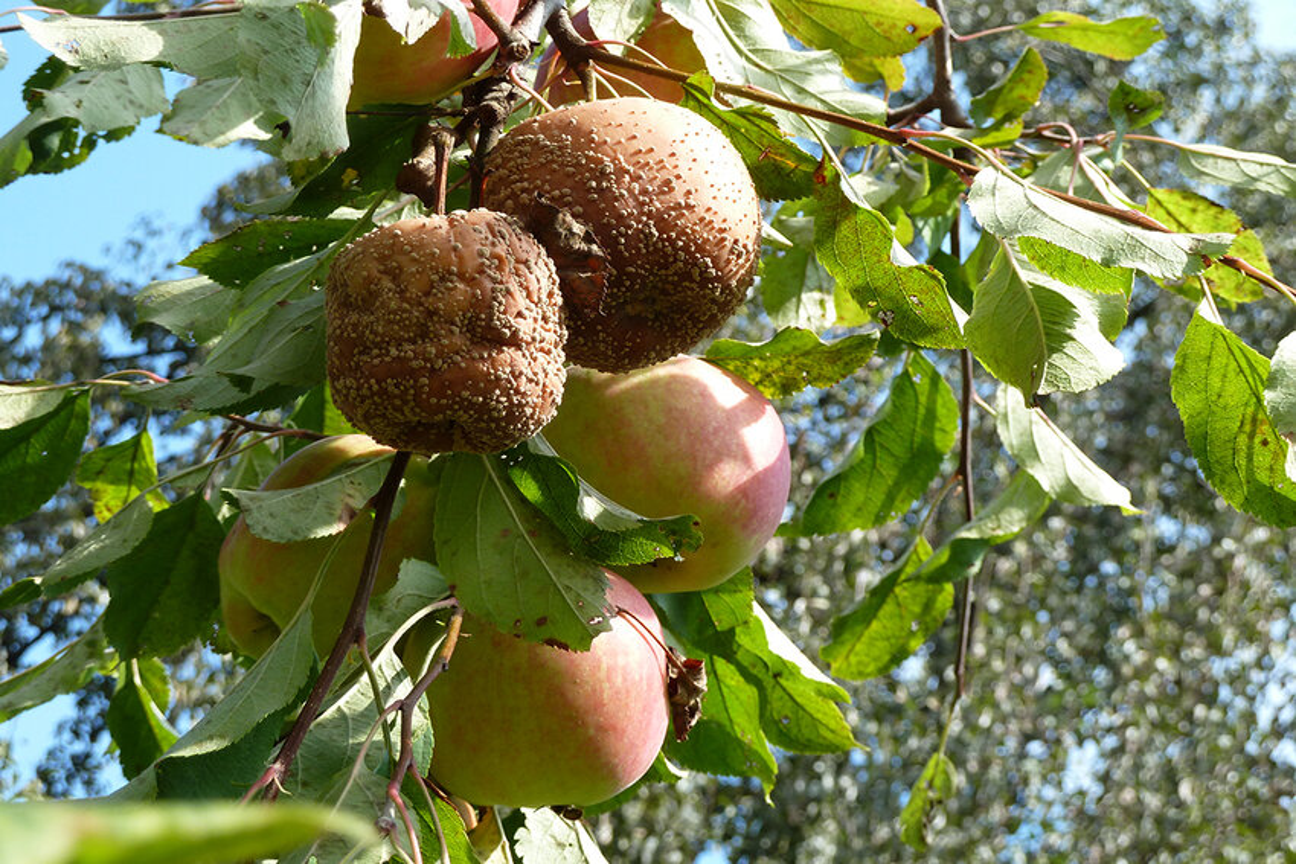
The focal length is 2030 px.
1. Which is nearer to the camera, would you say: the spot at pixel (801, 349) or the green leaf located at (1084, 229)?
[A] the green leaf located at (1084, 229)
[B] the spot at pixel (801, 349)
[A] the green leaf located at (1084, 229)
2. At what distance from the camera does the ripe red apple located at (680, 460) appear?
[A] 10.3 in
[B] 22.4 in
[B] 22.4 in
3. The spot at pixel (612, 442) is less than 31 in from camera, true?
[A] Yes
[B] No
[A] Yes
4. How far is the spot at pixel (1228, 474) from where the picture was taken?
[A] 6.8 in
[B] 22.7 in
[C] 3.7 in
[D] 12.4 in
[B] 22.7 in
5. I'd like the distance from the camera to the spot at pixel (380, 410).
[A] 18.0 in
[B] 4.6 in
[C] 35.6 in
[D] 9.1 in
[A] 18.0 in
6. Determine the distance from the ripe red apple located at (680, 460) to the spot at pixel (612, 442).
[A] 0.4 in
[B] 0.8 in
[B] 0.8 in
